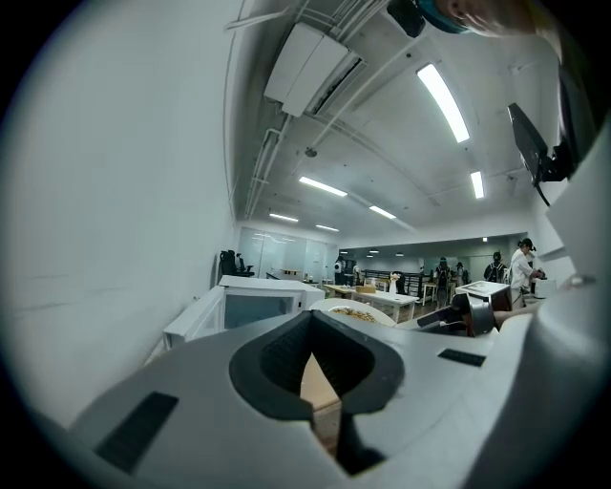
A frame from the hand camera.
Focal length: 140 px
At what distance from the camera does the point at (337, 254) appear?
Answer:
5859 millimetres
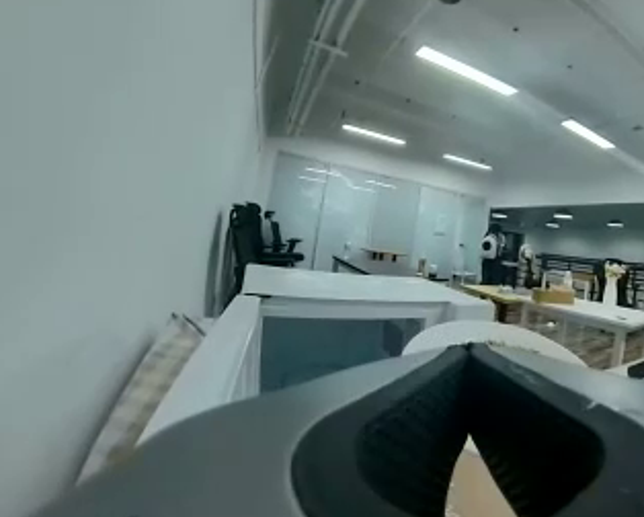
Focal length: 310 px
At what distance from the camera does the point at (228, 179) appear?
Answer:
2538 millimetres
